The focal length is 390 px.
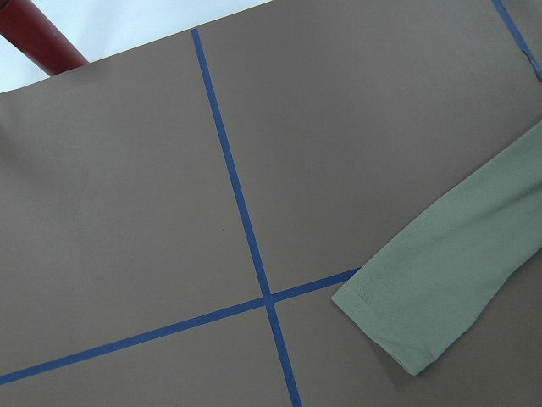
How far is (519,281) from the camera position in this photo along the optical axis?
0.43m

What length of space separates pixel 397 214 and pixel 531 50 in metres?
0.28

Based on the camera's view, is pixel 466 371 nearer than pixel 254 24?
Yes

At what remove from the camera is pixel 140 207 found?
51.3 cm

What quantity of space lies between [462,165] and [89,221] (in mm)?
475

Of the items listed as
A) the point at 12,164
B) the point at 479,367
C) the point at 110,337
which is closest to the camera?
the point at 479,367

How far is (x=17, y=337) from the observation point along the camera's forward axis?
48.9 cm

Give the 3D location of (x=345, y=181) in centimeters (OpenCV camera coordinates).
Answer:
(9.1, -3.0, 48.6)

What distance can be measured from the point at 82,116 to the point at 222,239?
0.28 m

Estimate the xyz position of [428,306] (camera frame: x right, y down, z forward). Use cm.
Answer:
(17.4, 11.1, 43.4)

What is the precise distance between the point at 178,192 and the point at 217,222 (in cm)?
6.8

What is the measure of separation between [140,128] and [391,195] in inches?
13.63

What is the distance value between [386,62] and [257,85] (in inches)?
6.82

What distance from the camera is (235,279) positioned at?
472 millimetres

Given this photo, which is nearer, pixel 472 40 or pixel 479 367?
pixel 479 367

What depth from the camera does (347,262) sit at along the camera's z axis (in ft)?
1.51

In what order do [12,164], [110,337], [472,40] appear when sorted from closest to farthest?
1. [110,337]
2. [472,40]
3. [12,164]

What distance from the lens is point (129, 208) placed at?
0.51 metres

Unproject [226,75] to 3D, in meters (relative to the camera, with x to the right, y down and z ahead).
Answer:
(-0.062, -0.182, 0.548)

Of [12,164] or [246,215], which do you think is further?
[12,164]

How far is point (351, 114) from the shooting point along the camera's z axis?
1.668 feet

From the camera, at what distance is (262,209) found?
1.608ft

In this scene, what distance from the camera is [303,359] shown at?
43.9cm
